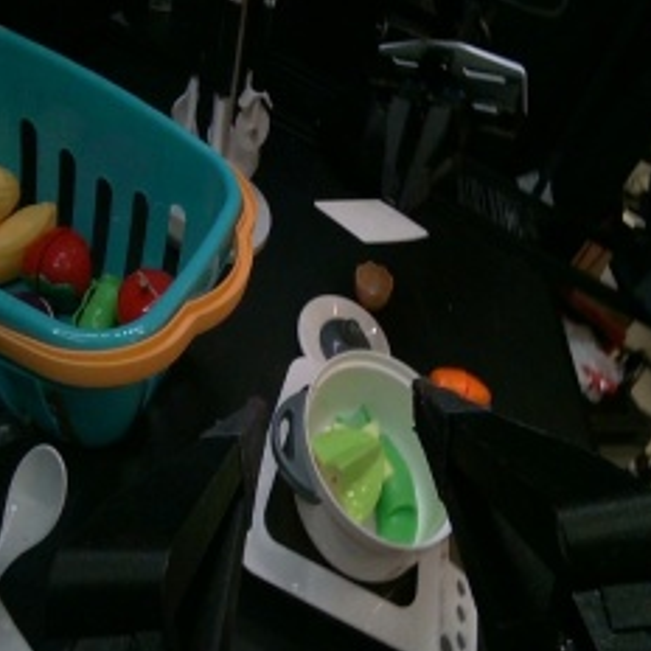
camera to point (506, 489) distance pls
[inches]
3.5 in
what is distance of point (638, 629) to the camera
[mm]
67 mm
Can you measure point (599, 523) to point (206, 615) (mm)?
85 mm
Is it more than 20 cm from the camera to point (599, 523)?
nope
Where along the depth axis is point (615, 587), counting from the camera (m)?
0.071 m
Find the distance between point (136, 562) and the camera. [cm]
7.2 cm
